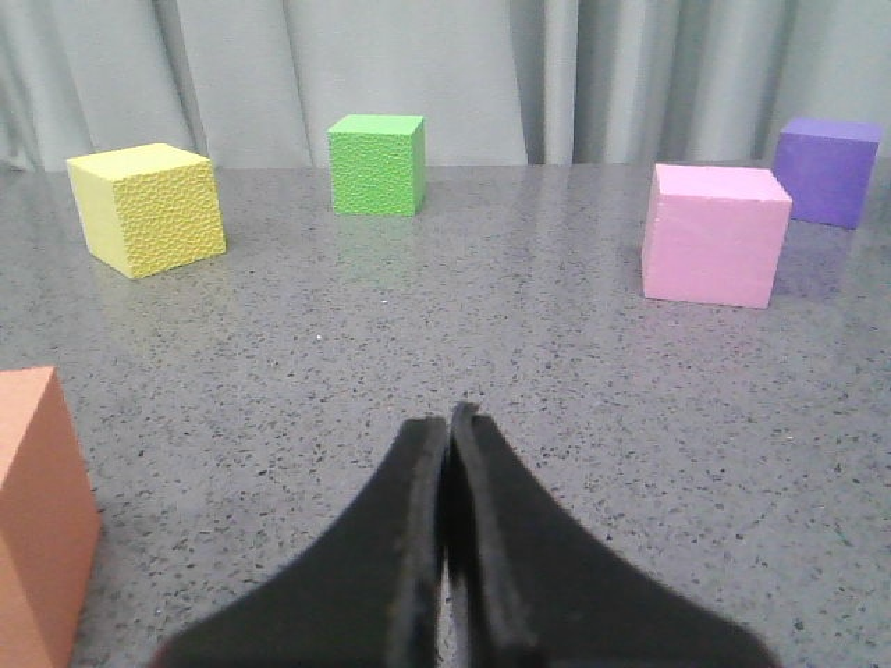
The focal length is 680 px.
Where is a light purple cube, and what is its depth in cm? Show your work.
Position in the image: (824, 160)
Edges: (815, 222), (832, 122)
Apparent size = sqrt((832 - 815)**2 + (222 - 122)**2) = 101 px
Real size ~ 7.1 cm
Depth = focal length * real size / apparent size = 680 * 7.1 / 101 = 47.8 cm
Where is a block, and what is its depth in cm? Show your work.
Position in the image: (146, 198)
Edges: (83, 222), (216, 196)
Apparent size = sqrt((216 - 83)**2 + (222 - 196)**2) = 136 px
Real size ~ 8.0 cm
Depth = focal length * real size / apparent size = 680 * 8.0 / 136 = 40.0 cm
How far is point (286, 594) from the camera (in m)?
0.065
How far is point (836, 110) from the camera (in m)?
0.642
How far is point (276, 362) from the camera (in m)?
0.312
